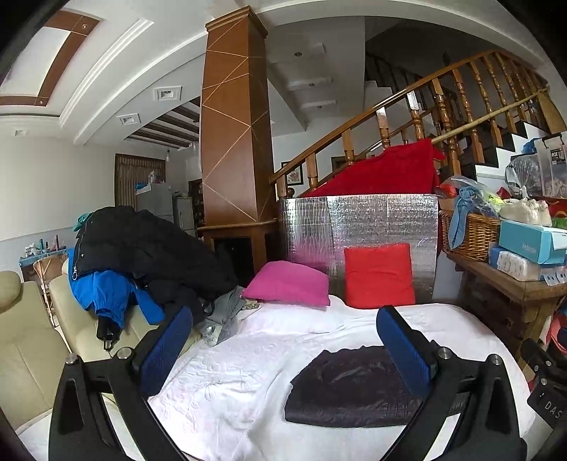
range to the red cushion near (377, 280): 43 inches.
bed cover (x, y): (227, 382)
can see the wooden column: Yes.
